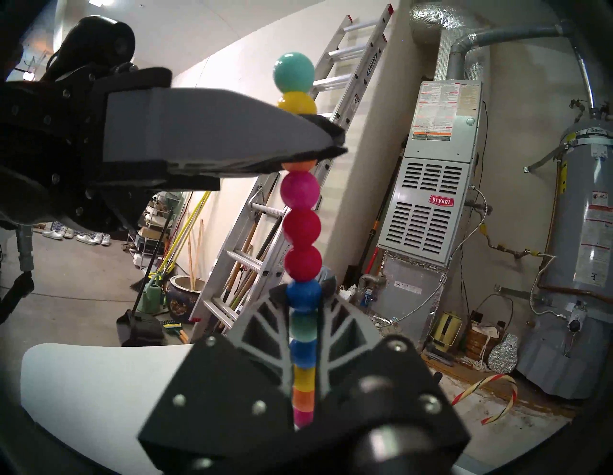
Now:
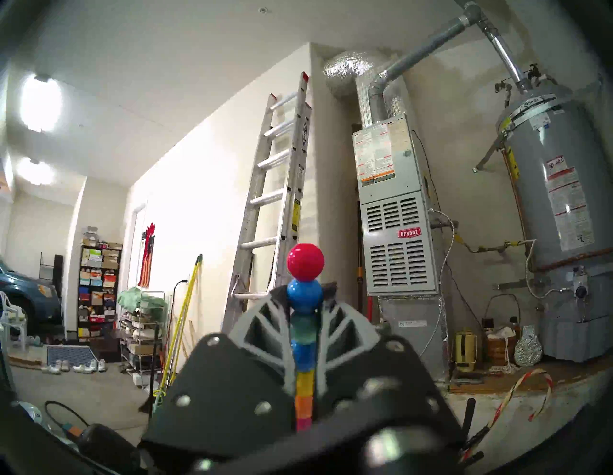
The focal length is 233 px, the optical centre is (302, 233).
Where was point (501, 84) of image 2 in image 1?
[577, 102]
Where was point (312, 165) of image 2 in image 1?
[369, 100]
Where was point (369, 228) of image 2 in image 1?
[403, 183]
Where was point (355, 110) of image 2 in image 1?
[431, 62]
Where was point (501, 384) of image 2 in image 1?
[467, 375]
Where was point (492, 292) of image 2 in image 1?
[492, 291]
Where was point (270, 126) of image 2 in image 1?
[337, 46]
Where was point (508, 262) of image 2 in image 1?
[519, 271]
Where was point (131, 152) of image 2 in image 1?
[184, 41]
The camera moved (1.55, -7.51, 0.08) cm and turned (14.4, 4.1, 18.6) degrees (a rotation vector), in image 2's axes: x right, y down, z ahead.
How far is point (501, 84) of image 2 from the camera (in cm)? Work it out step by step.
Match in image 1: (577, 102)
Lens distortion: too large to triangulate
Depth: about 139.6 cm
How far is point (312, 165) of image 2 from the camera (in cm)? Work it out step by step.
Match in image 1: (369, 100)
Lens distortion: too large to triangulate
Depth: about 158.0 cm
